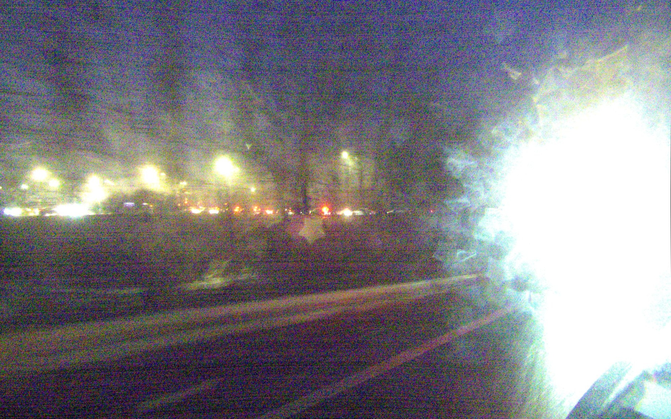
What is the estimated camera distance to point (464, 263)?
30.3ft

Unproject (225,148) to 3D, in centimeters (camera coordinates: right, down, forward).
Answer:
(-387, -200, 1271)

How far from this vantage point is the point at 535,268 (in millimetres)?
8326

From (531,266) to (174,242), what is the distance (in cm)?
918

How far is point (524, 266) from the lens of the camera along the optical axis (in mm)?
8385

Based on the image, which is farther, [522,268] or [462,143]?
[462,143]

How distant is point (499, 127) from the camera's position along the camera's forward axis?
1679 centimetres

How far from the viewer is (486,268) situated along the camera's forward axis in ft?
28.6

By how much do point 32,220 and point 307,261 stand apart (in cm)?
586

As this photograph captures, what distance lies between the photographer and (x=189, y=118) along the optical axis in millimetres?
7438

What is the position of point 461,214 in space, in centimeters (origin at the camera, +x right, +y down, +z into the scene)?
(521, 35, 1388)

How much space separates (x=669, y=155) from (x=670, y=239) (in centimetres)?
5417

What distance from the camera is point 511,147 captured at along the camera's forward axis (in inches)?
685

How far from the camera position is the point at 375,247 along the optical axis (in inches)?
406

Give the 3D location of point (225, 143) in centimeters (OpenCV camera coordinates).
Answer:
(-415, -235, 1369)

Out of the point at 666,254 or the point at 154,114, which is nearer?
the point at 154,114

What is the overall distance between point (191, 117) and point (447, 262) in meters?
7.09

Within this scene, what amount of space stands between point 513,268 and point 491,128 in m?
11.2

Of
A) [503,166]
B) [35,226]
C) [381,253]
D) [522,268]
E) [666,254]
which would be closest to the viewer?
[35,226]

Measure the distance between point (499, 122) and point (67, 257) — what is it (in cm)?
1915

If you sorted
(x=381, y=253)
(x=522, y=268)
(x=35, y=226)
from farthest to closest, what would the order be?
(x=381, y=253) → (x=522, y=268) → (x=35, y=226)

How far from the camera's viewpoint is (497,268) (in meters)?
8.31

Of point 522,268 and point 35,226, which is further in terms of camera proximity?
point 522,268
